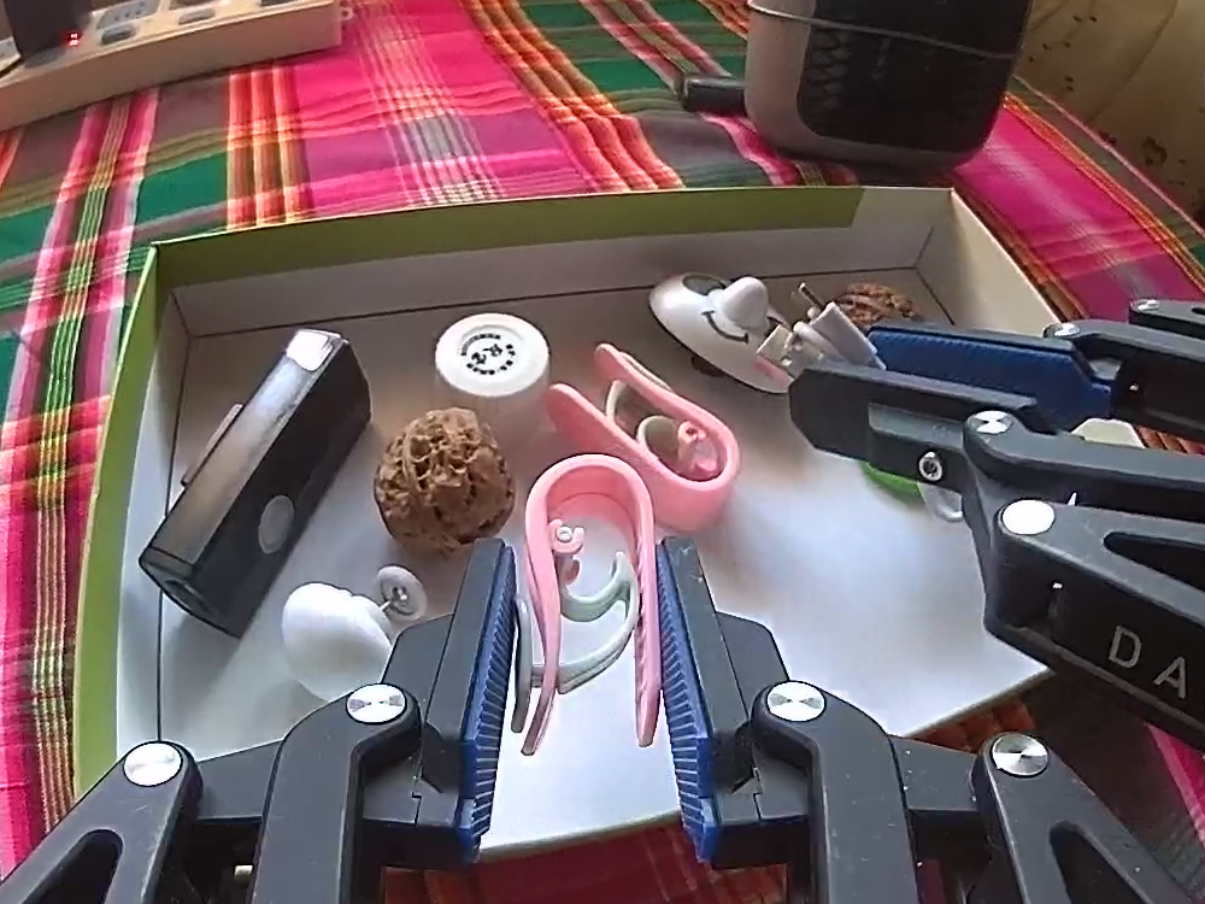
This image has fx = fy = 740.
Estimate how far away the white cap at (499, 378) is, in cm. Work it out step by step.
True span: about 2.5 cm
Opposite edges: (438, 378), (547, 378)
Span in the image = 547 - 438 = 109 px
Depth = focal length * true span / span in the image = 740 * 2.5 / 109 = 17.0 cm
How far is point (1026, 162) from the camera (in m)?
0.325
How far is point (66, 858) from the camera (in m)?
0.047
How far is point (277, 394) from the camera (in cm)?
14.8
